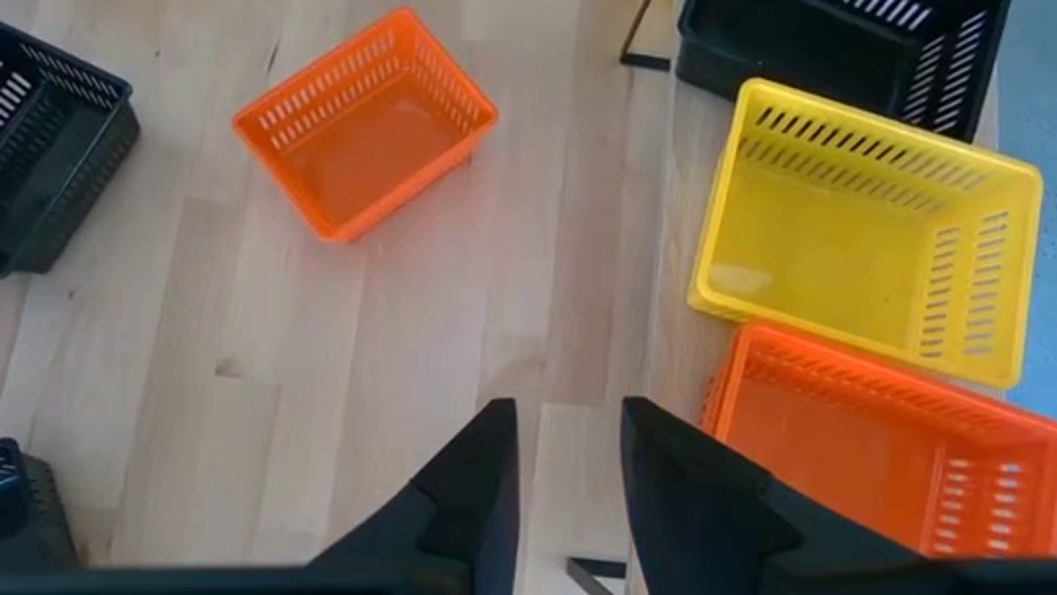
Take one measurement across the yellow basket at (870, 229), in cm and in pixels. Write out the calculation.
True size ≈ 15.7 cm
Opposite edges: (712, 191), (1029, 271)
Size in pixels = sqrt((1029 - 712)^2 + (271 - 191)^2) = 327 px
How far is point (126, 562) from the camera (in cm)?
42.5
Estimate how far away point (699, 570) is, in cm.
7.3
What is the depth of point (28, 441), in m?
0.436
